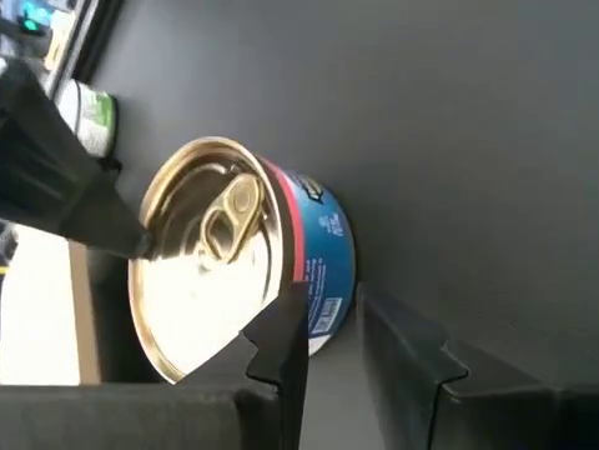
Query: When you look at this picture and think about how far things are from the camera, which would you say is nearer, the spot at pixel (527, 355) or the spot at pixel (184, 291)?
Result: spot at pixel (527, 355)
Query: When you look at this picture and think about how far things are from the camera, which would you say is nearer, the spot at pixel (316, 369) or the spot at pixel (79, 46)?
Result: spot at pixel (316, 369)
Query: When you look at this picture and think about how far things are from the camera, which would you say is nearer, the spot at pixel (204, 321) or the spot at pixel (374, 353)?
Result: spot at pixel (374, 353)
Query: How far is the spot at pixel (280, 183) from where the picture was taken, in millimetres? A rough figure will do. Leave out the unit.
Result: 129
